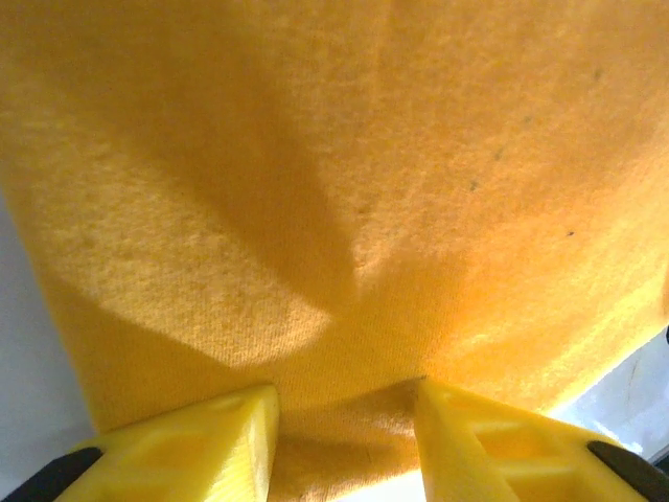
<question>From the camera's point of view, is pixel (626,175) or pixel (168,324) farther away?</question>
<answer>pixel (626,175)</answer>
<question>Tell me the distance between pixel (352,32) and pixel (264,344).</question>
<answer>0.058 m</answer>
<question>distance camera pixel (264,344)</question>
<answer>0.081 m</answer>
